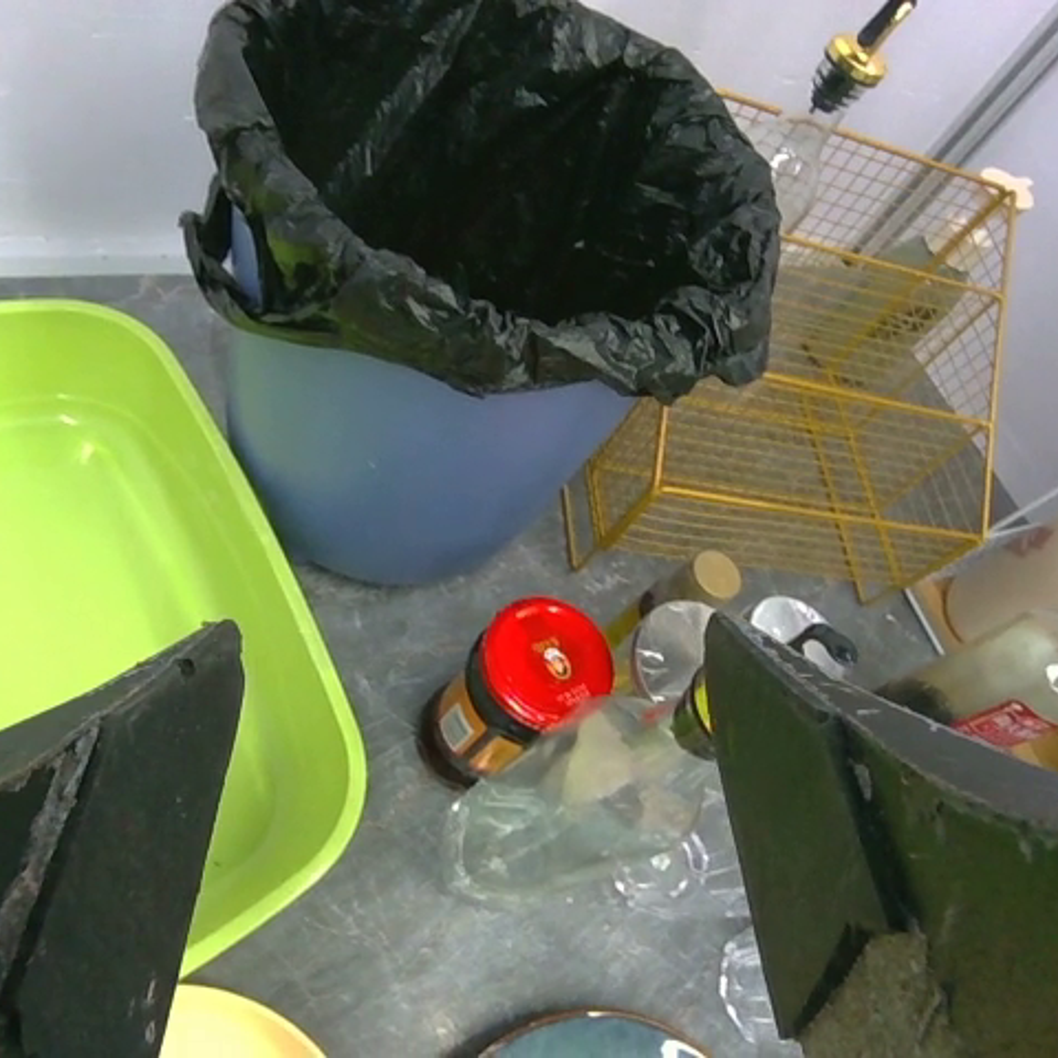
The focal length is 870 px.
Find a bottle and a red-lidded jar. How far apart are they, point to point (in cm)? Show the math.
Bottle: pixel (1045, 673), depth ≈ 46.6 cm
Red-lidded jar: pixel (541, 660), depth ≈ 40.5 cm
Difference in the image plane ≈ 28.0 cm
Depth difference = 46.6 − 40.5 = 6.1 cm
Total distance = √(difference in the image plane² + depth difference²) = √(28.0² + 6.1²) = 28.7 cm
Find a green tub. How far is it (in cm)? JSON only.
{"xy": [12, 505], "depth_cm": 49.4}
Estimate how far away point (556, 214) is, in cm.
49.8
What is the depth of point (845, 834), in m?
0.090
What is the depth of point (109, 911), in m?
0.097
